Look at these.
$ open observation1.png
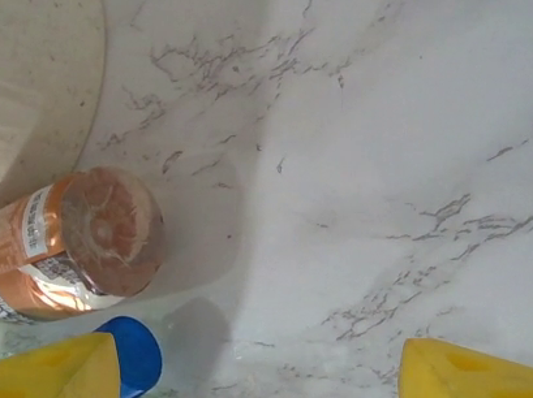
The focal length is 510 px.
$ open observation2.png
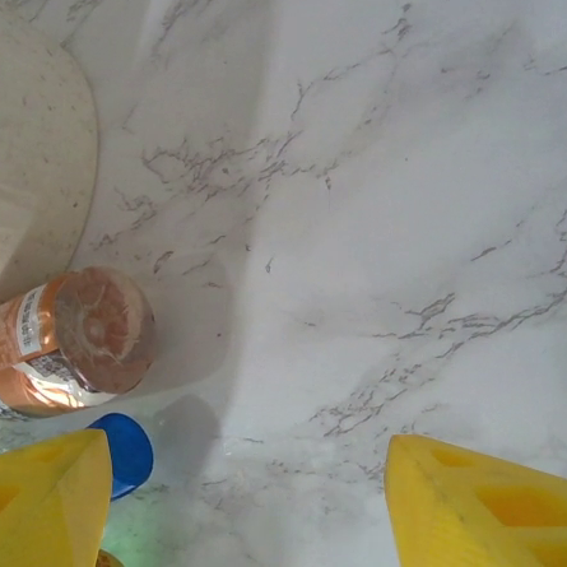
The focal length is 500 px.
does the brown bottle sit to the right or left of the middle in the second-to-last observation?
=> left
